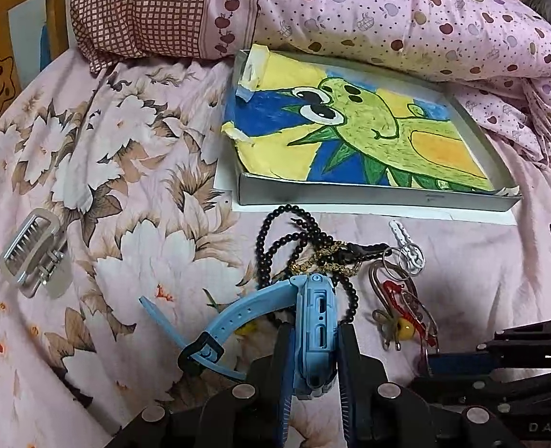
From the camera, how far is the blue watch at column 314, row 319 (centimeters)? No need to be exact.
The blue watch at column 314, row 319 sits about 11 cm away.
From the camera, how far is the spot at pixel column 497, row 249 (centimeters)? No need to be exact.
The spot at pixel column 497, row 249 sits about 26 cm away.
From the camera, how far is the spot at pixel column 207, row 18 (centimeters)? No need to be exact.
The spot at pixel column 207, row 18 sits about 30 cm away.
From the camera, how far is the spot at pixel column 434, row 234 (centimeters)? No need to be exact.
The spot at pixel column 434, row 234 sits about 26 cm away.
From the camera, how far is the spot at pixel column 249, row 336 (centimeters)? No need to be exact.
The spot at pixel column 249, row 336 sits about 18 cm away.
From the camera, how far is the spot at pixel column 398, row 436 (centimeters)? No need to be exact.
The spot at pixel column 398, row 436 sits about 5 cm away.
